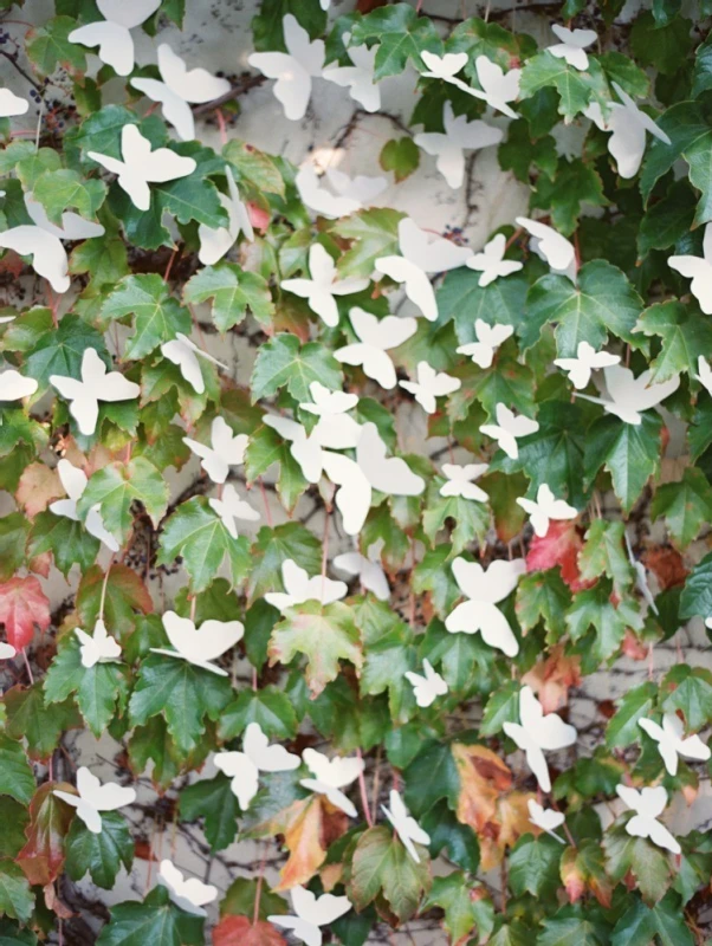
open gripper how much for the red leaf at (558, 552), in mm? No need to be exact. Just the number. 56
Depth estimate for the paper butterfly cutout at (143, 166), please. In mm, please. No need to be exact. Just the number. 1150
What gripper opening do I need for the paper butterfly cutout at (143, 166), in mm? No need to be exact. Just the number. 88
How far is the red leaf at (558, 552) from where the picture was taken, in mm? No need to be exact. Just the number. 1246
